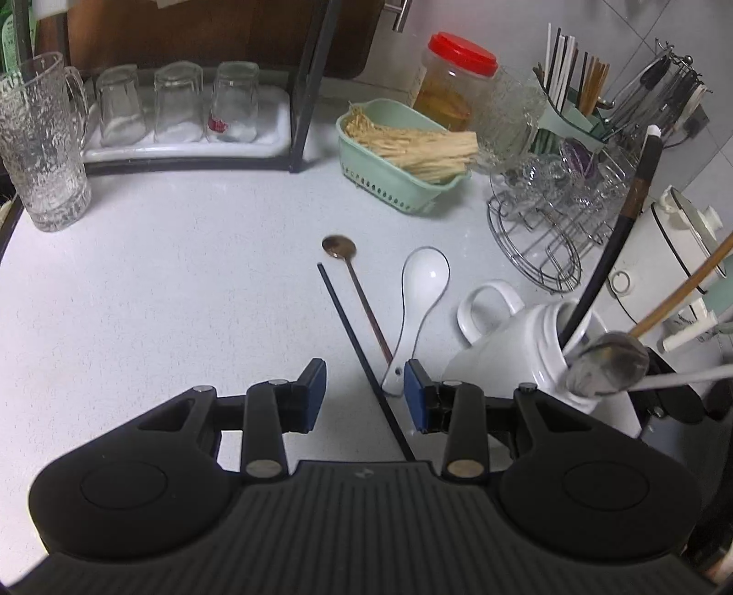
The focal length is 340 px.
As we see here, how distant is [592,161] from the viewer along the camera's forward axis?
34.2 centimetres

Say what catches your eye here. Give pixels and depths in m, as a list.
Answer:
- white counter (183,275): 0.255 m
- black chopstick (358,348): 0.269 m
- white soup spoon (419,298): 0.313 m
- long brown spoon (358,289): 0.298 m

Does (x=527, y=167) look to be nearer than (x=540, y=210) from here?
Yes

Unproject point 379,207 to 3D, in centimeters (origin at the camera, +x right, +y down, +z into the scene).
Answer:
(1.5, -8.7, 36.4)

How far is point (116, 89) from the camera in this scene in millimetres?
244

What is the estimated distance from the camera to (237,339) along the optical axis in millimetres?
244

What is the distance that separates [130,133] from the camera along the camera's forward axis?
11.72 inches

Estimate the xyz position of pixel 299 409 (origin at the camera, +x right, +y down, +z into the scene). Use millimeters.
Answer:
(-21, 38, 102)

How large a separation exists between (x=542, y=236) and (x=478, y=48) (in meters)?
0.274

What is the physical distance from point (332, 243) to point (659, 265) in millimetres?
454

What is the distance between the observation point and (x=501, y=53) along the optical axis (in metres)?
0.396

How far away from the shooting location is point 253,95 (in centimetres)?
31.4

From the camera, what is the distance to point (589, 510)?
41 mm

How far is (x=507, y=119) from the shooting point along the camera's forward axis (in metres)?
0.391

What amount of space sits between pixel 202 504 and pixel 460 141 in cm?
36.3

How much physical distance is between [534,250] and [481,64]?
0.249m

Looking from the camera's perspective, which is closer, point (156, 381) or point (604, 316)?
point (156, 381)

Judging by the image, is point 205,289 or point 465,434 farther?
point 205,289
